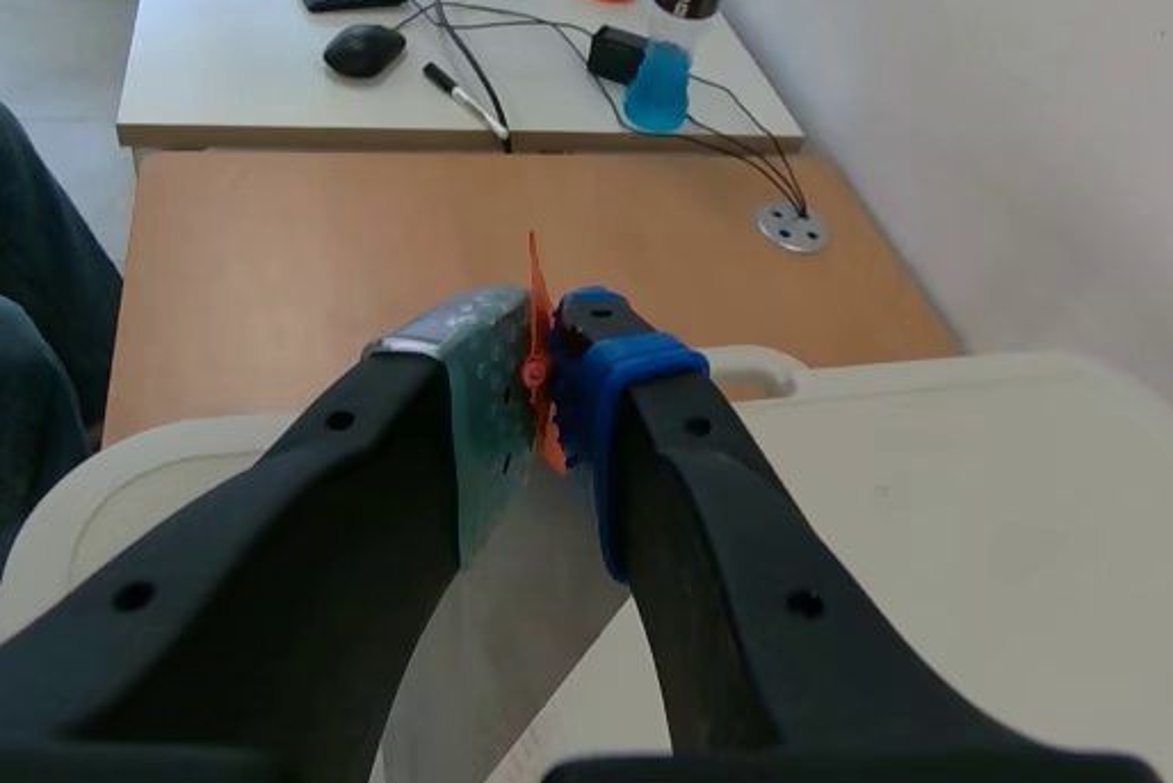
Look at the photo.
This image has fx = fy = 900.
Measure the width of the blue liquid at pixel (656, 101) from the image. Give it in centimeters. About 5.7 cm.
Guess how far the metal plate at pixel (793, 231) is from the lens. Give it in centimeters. About 88.6 cm.
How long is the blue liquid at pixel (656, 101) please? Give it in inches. About 3.5 in.
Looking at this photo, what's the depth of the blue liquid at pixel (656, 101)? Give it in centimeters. About 93.7 cm.
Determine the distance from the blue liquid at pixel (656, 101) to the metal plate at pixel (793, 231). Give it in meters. About 0.200 m.
